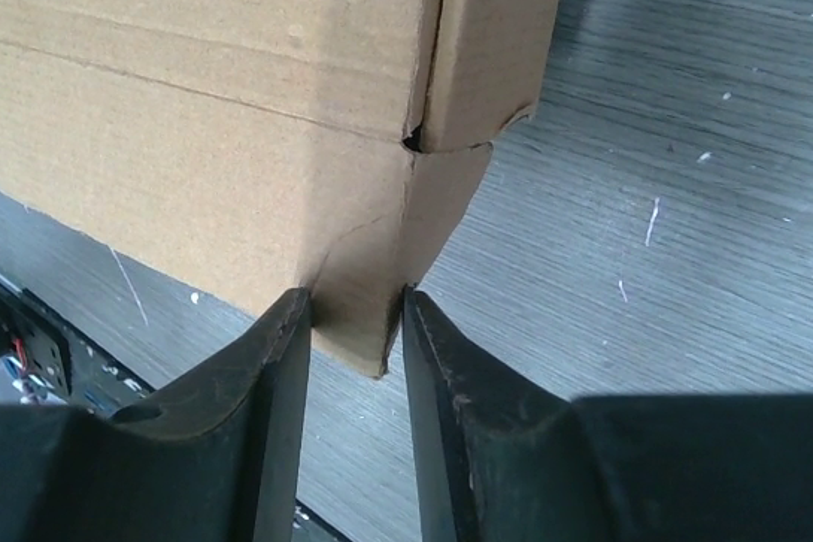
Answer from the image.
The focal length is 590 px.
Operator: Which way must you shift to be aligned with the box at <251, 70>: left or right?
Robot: Left
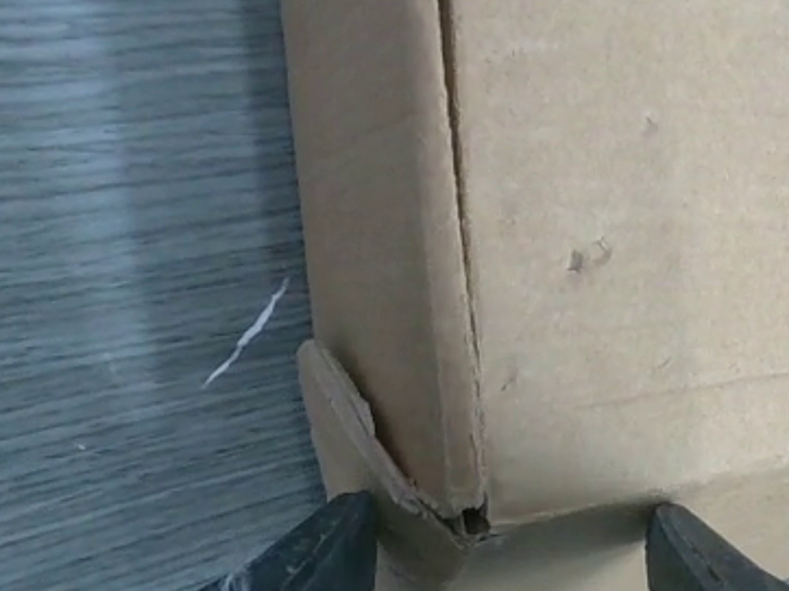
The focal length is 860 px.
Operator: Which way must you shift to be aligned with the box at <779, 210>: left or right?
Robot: Right
